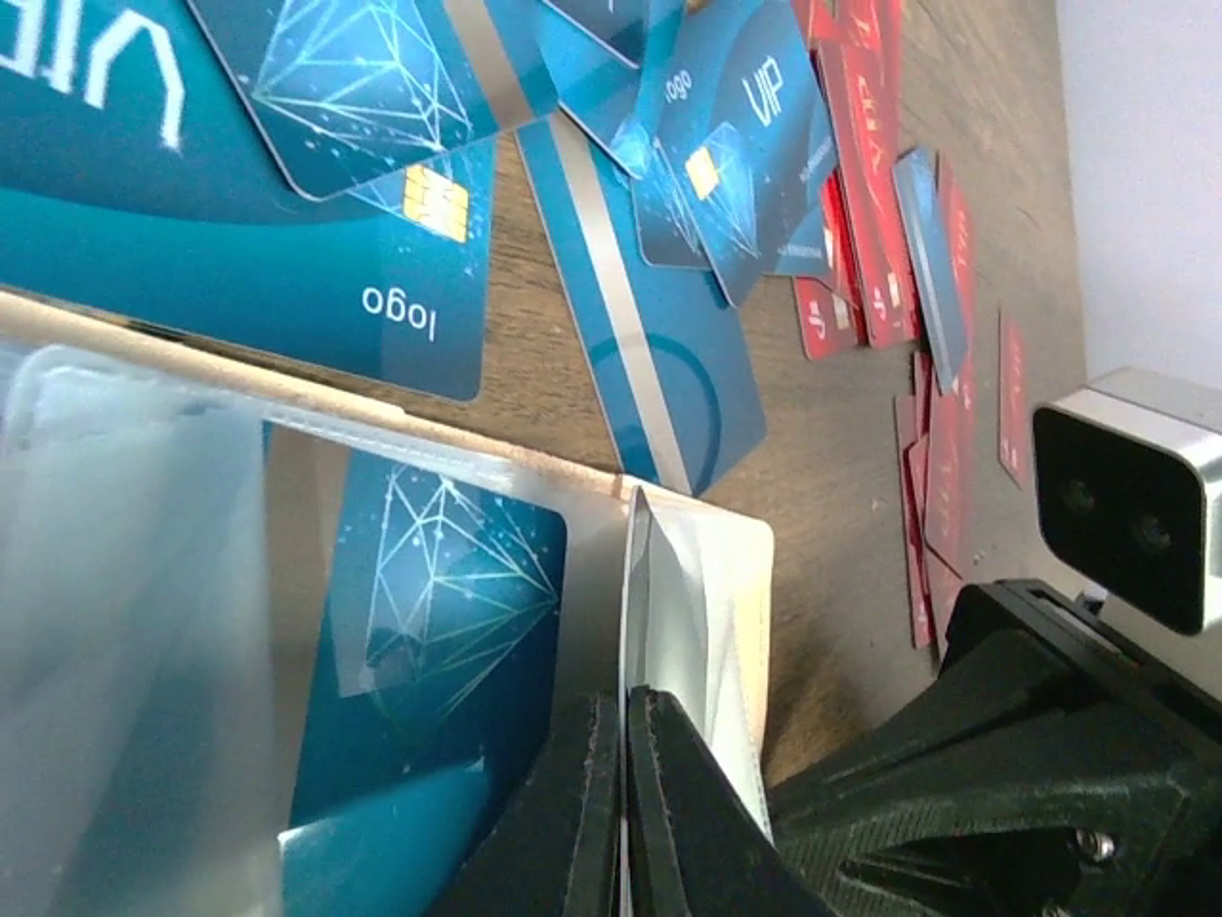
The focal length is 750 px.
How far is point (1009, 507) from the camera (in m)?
0.364
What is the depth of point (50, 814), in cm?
6.2
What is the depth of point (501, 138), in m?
0.114
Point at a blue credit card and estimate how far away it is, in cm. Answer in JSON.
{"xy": [659, 333], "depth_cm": 14.4}
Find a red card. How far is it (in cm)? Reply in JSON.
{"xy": [1012, 430], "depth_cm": 38.1}
